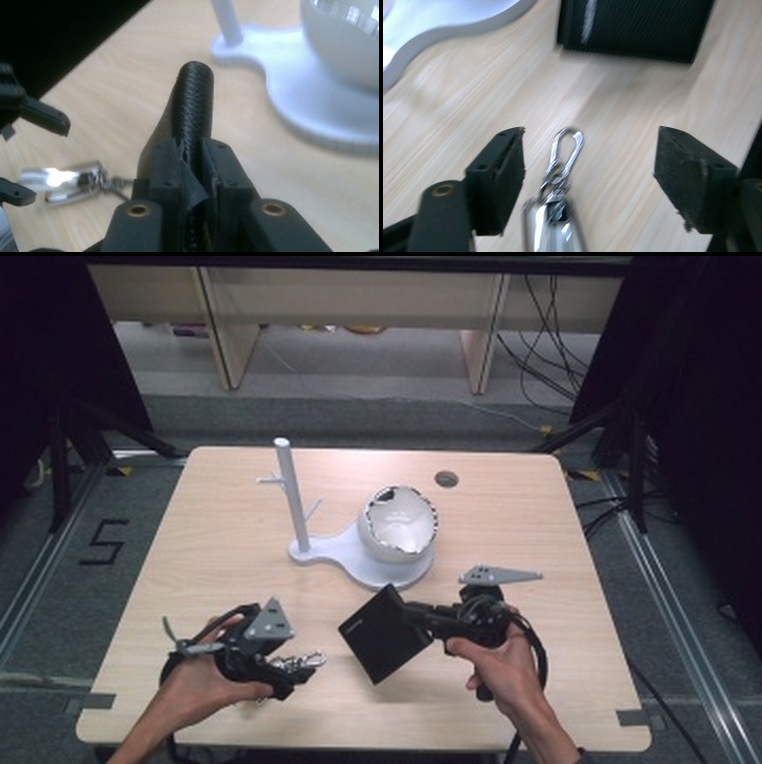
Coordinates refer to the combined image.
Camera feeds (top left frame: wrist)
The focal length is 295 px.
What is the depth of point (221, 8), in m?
0.30
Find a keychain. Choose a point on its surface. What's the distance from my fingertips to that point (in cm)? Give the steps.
Where the fingertips would meet: pixel (183, 159), depth ≈ 11.2 cm
Keychain: pixel (60, 179), depth ≈ 32.8 cm
Ahead = object depth − fingertip depth = 32.8 − 11.2 = 21.6 cm
Right of the fingertips ≈ -12.1 cm
Down from the fingertips ≈ 3.5 cm
Total distance = √(ahead² + right² + down²) = √(21.6² + (-12.1)² + 3.5²) = 25.0 cm
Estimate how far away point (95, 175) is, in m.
0.31
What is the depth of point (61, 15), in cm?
86.7
